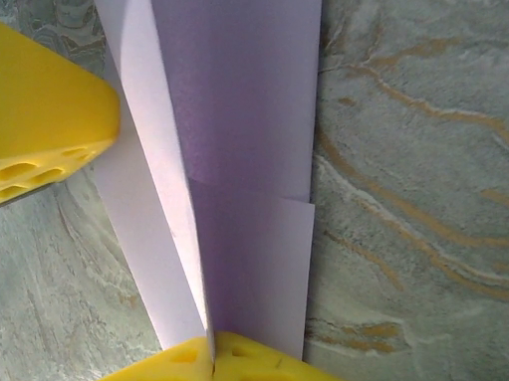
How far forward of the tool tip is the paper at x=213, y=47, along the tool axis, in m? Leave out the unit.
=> 0.039
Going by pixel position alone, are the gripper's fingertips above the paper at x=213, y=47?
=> Nope
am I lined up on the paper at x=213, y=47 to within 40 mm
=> Nope
